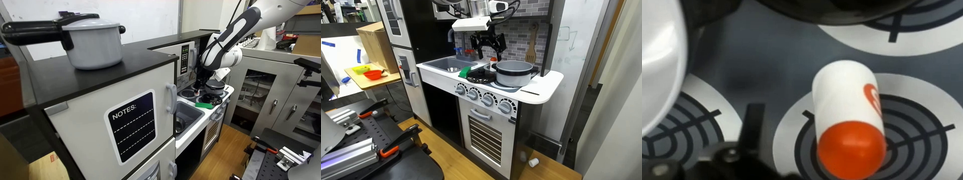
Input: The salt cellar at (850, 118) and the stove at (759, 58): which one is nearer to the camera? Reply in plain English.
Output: Measured from the camera, the closer of the salt cellar at (850, 118) and the stove at (759, 58) is the salt cellar.
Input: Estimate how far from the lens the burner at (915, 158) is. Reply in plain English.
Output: Judging by eye, the burner at (915, 158) is 0.248 m from the camera.
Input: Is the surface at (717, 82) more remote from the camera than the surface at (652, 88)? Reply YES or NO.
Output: YES
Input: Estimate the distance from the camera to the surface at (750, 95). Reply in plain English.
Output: From where the picture was taken, the surface at (750, 95) is about 0.223 m away.
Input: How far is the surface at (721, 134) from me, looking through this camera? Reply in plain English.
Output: The z-distance from the camera to the surface at (721, 134) is 0.242 m.
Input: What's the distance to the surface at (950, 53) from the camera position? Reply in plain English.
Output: The surface at (950, 53) lies at roughly 0.203 m from the camera.
